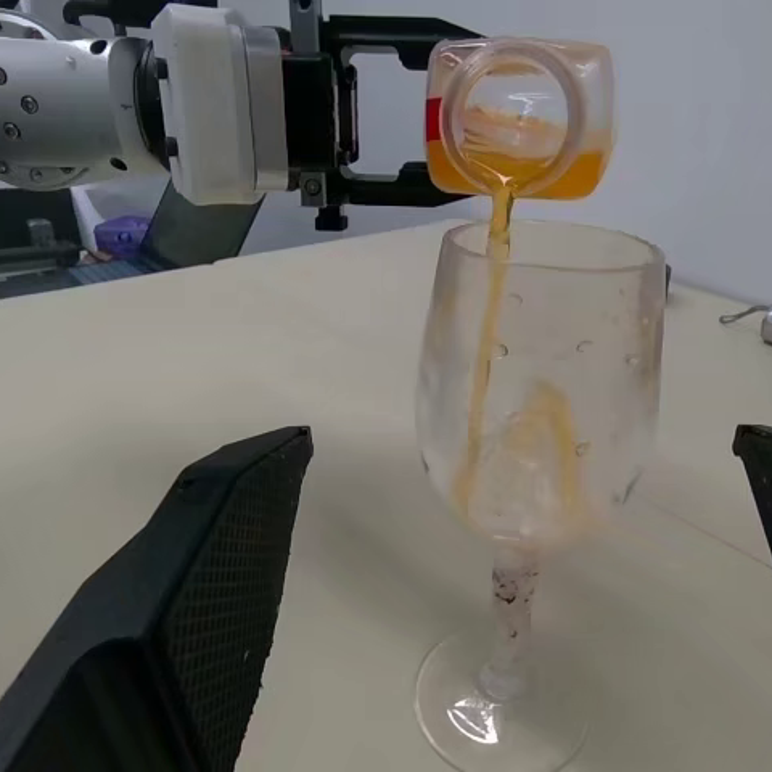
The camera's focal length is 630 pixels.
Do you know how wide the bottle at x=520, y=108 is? I'd estimate 51 mm.
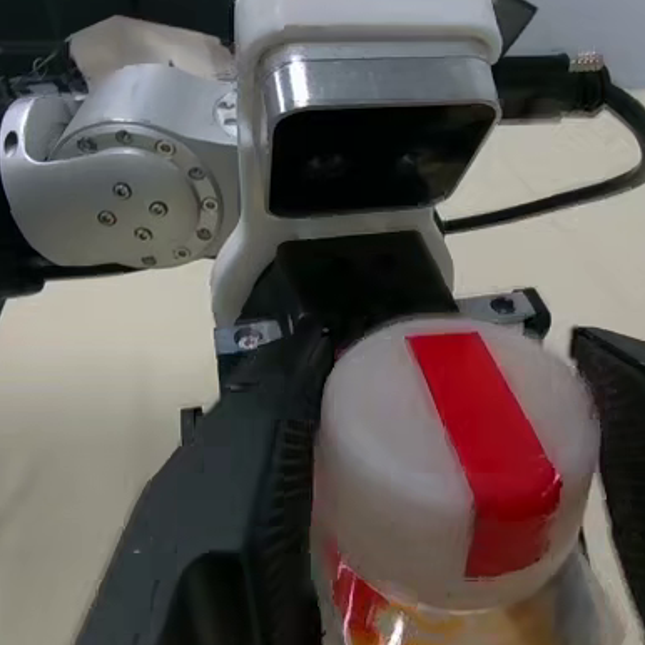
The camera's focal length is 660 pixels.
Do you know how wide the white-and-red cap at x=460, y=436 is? I'd estimate 35 mm.
